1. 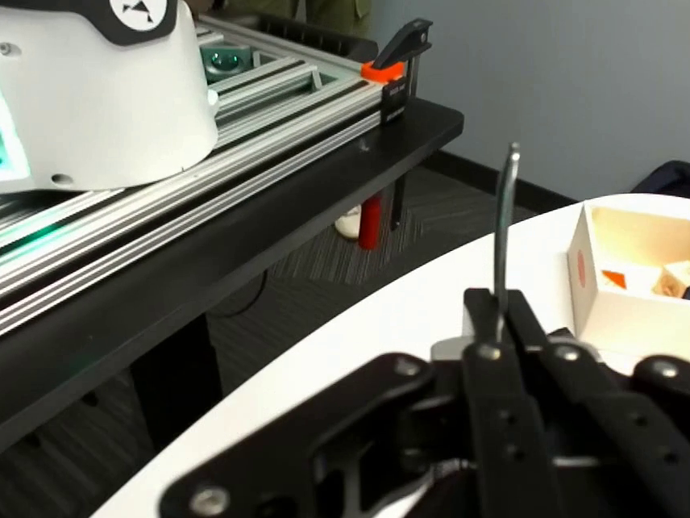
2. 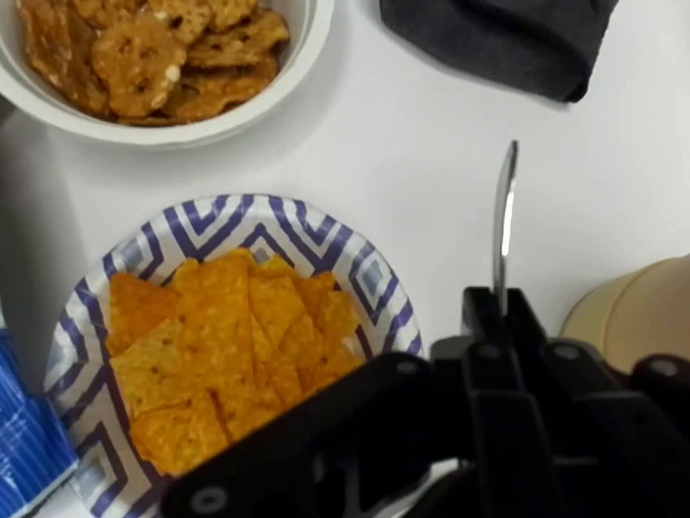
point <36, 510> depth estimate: 22.6 centimeters
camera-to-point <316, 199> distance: 30.6 centimeters
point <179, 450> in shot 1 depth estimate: 38.7 centimeters
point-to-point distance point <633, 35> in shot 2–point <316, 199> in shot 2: 22.0 centimeters
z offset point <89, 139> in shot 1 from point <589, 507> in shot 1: 28.0 centimeters
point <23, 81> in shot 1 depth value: 34.5 centimeters
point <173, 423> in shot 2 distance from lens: 25.7 centimeters
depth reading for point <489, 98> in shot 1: 193.6 centimeters
